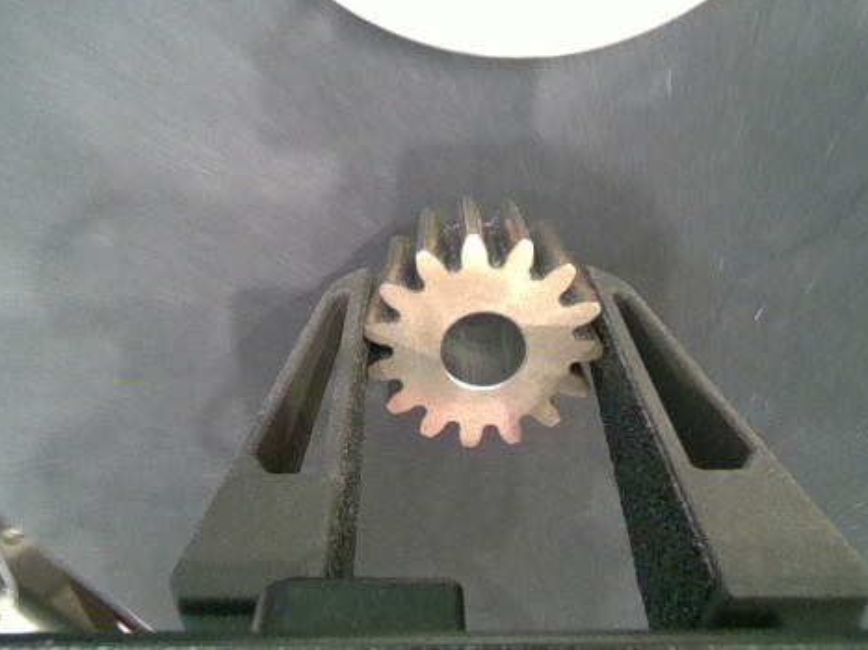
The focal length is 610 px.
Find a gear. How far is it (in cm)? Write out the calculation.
Position in the image: (491, 272)
Edges: (377, 287), (588, 362)
Size in the image = sqrt((588 - 377)**2 + (362 - 287)**2) = 224 px
Real size ~ 4.0 cm
Depth = focal length * real size / size in the image = 610 * 4.0 / 224 = 10.9 cm
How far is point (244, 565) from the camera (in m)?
0.065
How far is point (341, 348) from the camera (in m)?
0.096
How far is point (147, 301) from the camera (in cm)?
15.3
